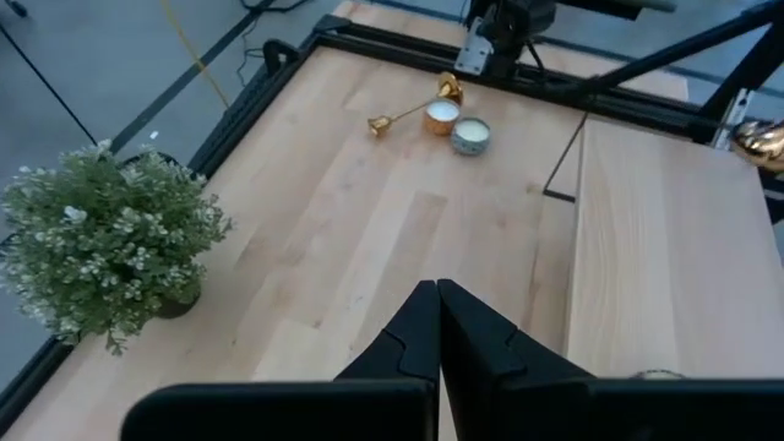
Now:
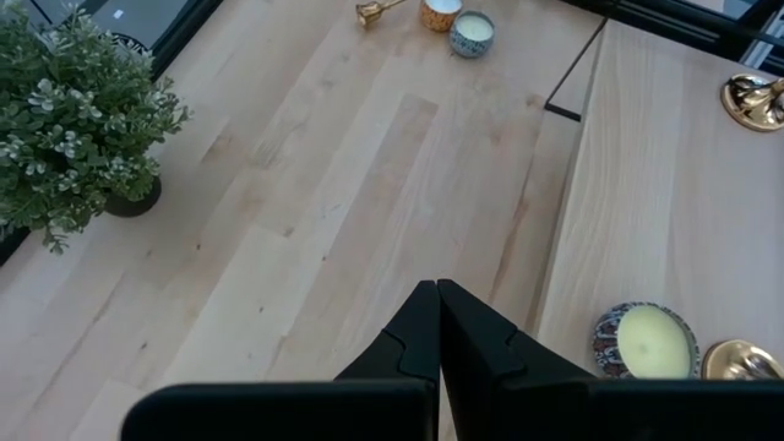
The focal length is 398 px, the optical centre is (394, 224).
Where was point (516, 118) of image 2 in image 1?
[518, 204]
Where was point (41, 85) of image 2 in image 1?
[125, 212]
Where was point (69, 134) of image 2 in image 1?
[140, 249]
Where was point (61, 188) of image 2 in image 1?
[127, 295]
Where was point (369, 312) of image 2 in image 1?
hidden
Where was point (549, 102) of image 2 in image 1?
[547, 188]
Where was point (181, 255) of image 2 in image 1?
[218, 352]
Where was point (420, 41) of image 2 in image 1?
[426, 144]
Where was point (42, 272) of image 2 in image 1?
[90, 376]
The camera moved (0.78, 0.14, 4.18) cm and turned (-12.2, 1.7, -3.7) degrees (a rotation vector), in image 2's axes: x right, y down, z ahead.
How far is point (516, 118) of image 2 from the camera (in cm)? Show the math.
In image 1: (518, 204)
Lens distortion: small
Corrected for the turn = (518, 204) rotated by (12.2, -1.7, 3.7) degrees = (513, 125)
Parallax in y = 125 - 118 = 7 px, too small to triangulate
Depth ≈ 54.3 cm
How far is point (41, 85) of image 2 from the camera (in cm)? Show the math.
In image 1: (125, 212)
Lens distortion: small
Corrected for the turn = (125, 212) rotated by (12.2, -1.7, 3.7) degrees = (102, 105)
Parallax in x = 102 - 41 = 61 px
Pixels from centre = 102 - 394 = -292 px
Depth = (focal length × move right - pixels from centre × move ahead) / parallax = (398 × 0.78 - (-292) × 4.18) / 61 = (310.44 - (-1220.56)) / 61 = 1531 / 61 = 25.1 cm
